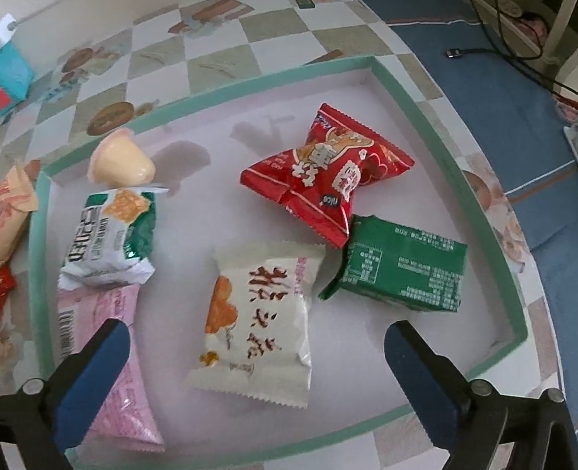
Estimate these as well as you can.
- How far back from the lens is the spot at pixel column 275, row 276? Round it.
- I'd estimate 0.16 m.
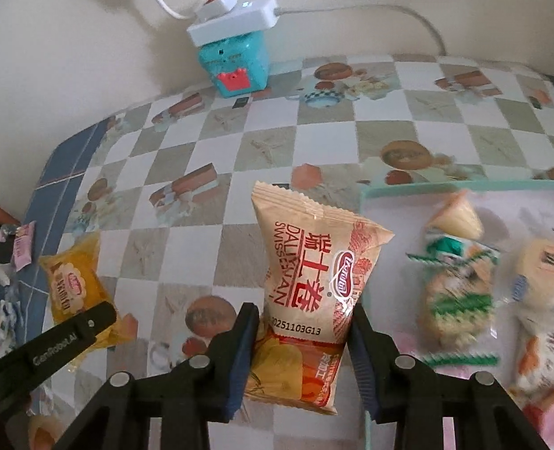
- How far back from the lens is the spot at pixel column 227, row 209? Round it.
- I'd estimate 0.28 m.
